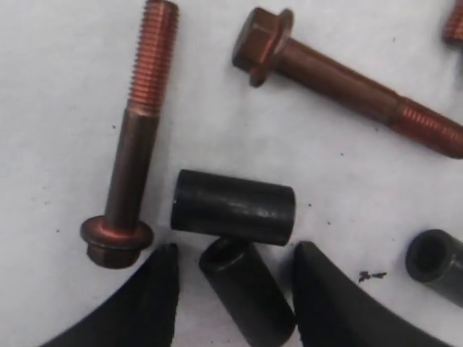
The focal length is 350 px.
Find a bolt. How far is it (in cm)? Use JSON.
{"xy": [134, 166], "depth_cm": 9.7}
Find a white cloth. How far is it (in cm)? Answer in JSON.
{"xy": [58, 58], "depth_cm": 9.2}
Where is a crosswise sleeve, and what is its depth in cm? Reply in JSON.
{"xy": [233, 207], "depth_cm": 9.9}
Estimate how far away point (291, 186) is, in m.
0.107
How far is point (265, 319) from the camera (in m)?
0.097
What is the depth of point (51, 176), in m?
0.103
